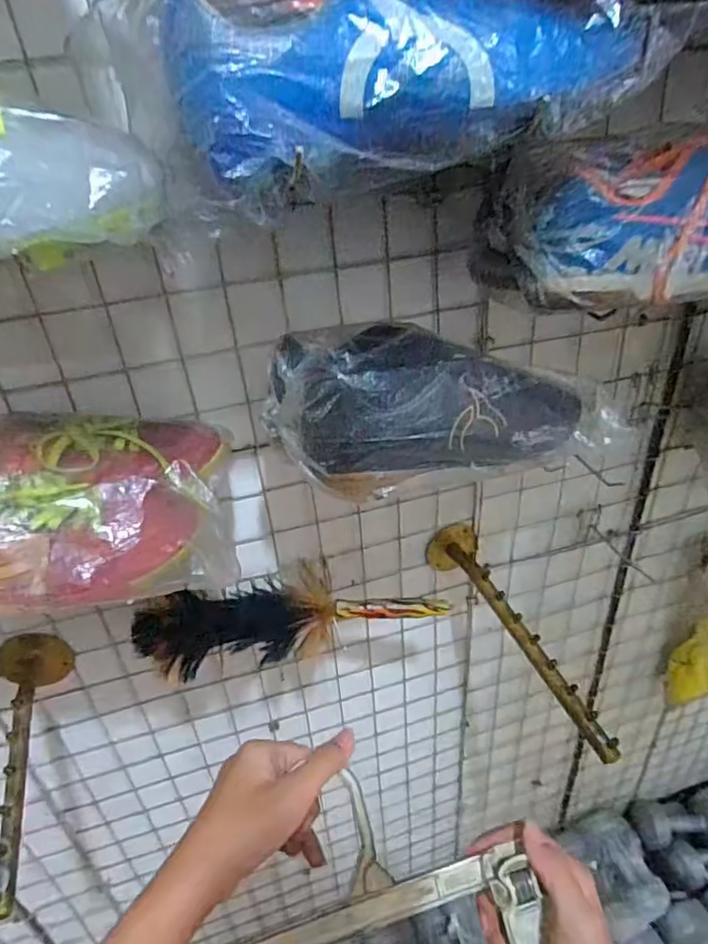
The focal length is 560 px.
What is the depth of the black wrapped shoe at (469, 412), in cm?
43.3
